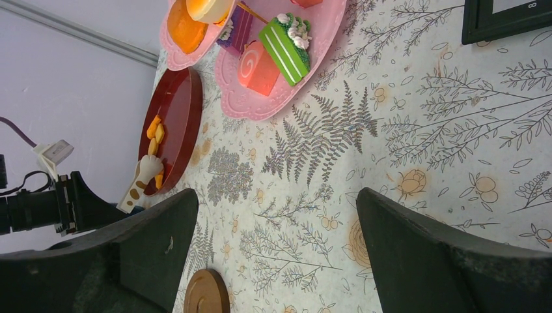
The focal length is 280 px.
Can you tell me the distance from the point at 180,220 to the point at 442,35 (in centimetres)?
22.3

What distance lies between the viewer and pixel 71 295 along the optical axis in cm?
6.0

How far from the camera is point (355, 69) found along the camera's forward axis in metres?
0.267

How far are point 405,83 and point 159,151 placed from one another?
1.906 feet

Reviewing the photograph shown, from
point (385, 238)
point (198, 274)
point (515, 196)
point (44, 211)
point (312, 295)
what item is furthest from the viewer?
point (44, 211)

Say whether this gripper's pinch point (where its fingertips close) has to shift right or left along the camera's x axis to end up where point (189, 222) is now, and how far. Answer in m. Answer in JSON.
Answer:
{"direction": "left", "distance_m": 0.043}

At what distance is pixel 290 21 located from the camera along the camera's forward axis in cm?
29.9

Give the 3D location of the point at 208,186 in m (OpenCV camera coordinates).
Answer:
(-0.111, 0.043, 0.446)

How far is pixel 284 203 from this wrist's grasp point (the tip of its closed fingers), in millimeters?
160

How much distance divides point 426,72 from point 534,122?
0.079 m

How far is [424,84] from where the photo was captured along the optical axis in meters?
0.214

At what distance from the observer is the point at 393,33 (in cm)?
24.3

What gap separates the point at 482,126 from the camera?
0.180 meters

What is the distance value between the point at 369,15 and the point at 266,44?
11.0cm

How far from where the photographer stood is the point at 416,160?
0.682ft

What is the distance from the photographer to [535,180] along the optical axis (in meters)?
0.155

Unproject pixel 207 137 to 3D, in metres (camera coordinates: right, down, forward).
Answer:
(-0.122, -0.037, 0.481)

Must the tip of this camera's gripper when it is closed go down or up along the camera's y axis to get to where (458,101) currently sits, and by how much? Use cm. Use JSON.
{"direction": "up", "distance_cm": 5.9}

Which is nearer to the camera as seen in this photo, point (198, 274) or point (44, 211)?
point (198, 274)

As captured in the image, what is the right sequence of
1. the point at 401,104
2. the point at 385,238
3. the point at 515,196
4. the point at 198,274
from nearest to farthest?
1. the point at 385,238
2. the point at 515,196
3. the point at 401,104
4. the point at 198,274

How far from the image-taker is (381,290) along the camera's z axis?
0.385ft

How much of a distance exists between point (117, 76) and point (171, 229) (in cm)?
86.8

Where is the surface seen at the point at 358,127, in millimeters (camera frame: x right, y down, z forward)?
(71, -29, 252)

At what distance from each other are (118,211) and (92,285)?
1.682 ft

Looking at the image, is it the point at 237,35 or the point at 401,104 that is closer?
the point at 401,104

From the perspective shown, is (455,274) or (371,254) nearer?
(455,274)

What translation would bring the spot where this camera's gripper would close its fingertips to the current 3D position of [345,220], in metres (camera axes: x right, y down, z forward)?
(0.059, 0.035, 0.095)
